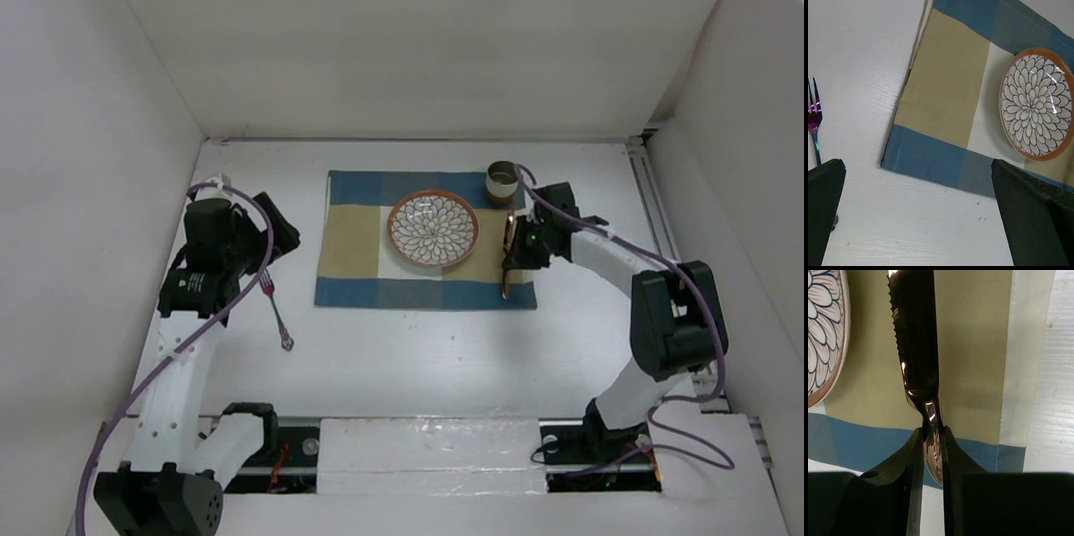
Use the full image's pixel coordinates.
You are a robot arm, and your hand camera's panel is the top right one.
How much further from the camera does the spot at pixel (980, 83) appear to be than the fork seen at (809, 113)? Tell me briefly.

By about 12.4 centimetres.

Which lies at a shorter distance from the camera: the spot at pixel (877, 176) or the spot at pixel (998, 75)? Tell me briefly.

I'd say the spot at pixel (877, 176).

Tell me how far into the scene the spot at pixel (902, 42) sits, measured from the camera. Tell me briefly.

36.7 centimetres, roughly.

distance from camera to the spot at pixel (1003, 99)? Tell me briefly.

Maybe 44.3 centimetres.

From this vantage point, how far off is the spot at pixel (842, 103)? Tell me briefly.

32.6 centimetres from the camera.

